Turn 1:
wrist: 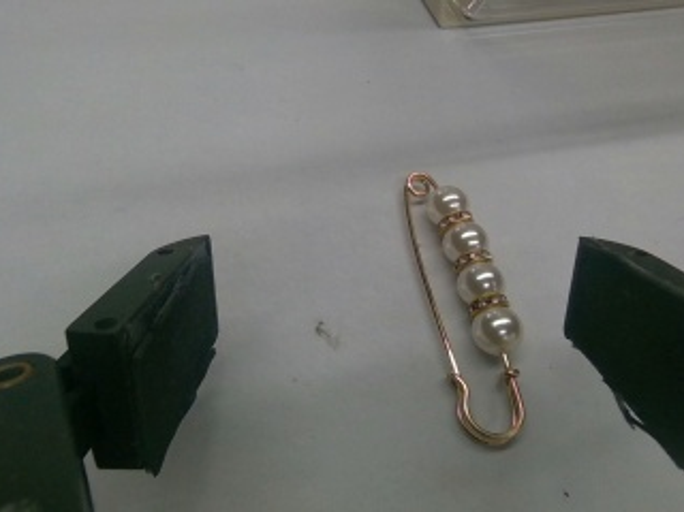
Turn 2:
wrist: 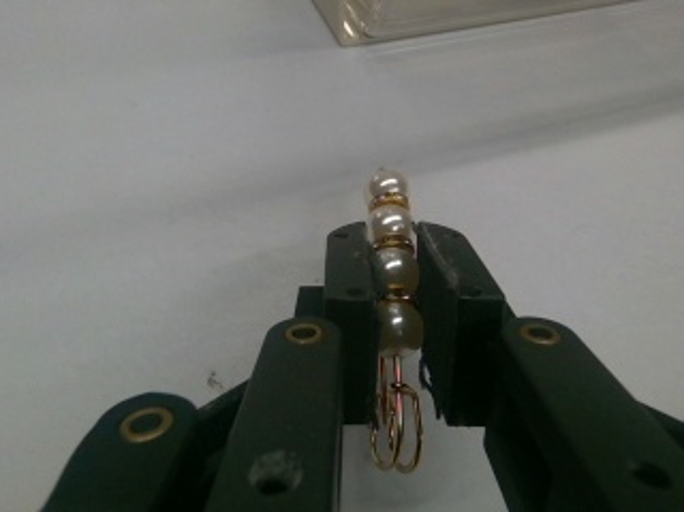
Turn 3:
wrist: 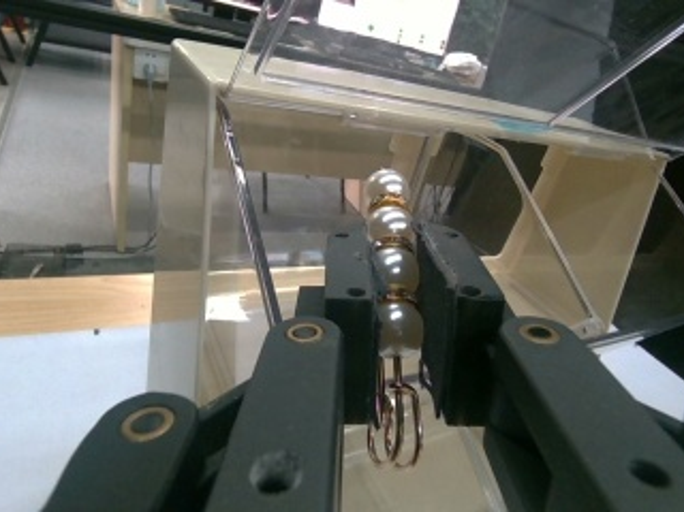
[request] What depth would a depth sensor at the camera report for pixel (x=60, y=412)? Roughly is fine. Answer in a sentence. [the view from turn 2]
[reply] It's 11 cm away.
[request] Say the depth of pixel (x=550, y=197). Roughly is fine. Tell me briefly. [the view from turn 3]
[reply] Somewhere near 32 cm.
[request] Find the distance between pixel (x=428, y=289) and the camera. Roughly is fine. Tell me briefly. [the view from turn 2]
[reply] Approximately 9 cm.
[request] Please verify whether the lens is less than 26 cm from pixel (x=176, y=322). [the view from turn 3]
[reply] yep
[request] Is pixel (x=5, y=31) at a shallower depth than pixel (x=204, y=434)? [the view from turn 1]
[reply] nope
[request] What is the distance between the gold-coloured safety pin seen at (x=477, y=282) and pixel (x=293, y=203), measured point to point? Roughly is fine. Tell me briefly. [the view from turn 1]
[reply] Approximately 6 cm.
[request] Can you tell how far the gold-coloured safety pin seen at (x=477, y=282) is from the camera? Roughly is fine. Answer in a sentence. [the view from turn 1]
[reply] I'd say 12 cm.
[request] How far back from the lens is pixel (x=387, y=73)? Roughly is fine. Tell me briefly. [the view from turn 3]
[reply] About 14 cm.
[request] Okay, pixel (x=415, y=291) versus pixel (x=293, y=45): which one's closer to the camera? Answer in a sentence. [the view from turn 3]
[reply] Pretty sure it's pixel (x=415, y=291).
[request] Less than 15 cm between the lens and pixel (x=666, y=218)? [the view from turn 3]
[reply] nope
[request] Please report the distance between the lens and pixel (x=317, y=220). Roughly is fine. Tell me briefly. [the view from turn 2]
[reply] 14 cm from the camera.
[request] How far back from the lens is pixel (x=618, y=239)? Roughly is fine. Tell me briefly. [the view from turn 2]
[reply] Close to 15 cm.
